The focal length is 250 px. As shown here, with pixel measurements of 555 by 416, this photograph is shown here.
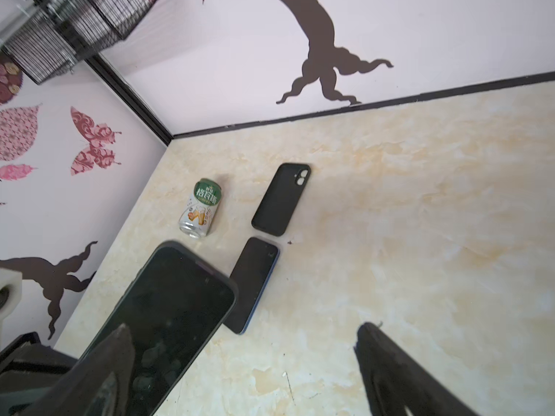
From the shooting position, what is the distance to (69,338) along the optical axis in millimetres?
535

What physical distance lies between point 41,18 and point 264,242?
0.736 m

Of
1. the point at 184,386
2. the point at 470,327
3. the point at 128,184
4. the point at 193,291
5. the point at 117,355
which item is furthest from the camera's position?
the point at 128,184

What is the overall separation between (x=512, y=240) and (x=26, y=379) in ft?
1.635

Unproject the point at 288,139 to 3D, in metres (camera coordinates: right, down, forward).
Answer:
(0.022, -0.150, 0.575)

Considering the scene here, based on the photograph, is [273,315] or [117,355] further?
[273,315]

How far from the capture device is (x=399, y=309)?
33.8 cm

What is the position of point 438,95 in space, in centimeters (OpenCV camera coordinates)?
(28.9, -19.5, 48.8)

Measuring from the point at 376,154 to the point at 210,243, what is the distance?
359 millimetres

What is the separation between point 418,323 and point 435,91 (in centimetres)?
39.6

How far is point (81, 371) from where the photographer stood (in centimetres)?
6.6

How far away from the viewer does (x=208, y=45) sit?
1.778 feet

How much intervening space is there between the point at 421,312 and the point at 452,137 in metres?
0.262

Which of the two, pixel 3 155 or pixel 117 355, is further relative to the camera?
pixel 3 155

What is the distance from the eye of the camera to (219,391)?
1.193 feet

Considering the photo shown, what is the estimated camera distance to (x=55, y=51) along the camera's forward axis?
1.769 feet

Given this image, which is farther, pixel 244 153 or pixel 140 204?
pixel 140 204

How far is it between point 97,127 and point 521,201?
91.5 cm

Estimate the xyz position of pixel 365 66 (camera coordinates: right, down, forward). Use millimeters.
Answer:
(170, -264, 508)

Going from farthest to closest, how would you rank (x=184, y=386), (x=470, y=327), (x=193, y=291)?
1. (x=184, y=386)
2. (x=470, y=327)
3. (x=193, y=291)

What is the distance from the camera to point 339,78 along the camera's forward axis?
538 mm

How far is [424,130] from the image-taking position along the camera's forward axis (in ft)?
1.478

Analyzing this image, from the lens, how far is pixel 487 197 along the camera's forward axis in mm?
365
